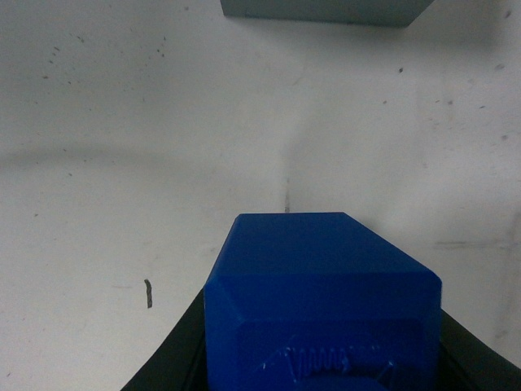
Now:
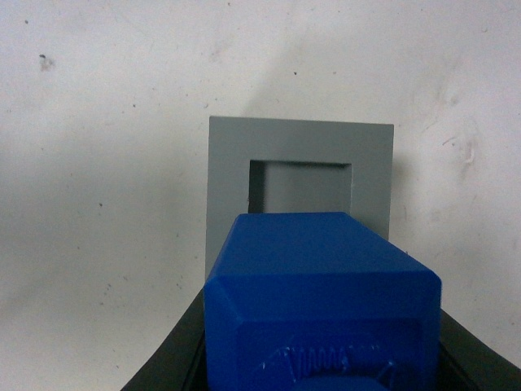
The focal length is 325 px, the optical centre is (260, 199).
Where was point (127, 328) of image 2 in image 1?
[82, 109]
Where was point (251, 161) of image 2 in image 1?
out of view
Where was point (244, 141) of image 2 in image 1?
out of view
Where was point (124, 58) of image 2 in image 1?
out of view
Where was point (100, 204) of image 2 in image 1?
out of view
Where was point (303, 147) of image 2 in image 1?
out of view
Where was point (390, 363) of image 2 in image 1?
on the gripper
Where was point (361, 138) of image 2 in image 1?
out of view
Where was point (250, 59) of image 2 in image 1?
out of view
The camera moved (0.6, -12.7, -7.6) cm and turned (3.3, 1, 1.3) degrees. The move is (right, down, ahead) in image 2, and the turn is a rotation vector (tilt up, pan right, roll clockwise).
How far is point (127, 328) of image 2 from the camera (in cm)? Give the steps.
In image 1: (82, 109)
Lens distortion: small
Corrected for the turn = (82, 109) rotated by (-3.3, -1, -1.3) degrees = (75, 132)
Disparity in y = 132 − 328 = -196 px
Pixels from centre = 132 − 199 = -67 px
Depth = (focal length × move down − pixels from centre × move ahead) / disparity = (325 × (-12.7) − (-67) × (-7.6)) / (-196) = (-4127.5 − 509.2) / (-196) = -4636.7 / (-196) = 23.7 cm
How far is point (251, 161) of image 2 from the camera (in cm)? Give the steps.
In image 1: out of view, so can't triangulate
Estimated depth ≈ 16.3 cm
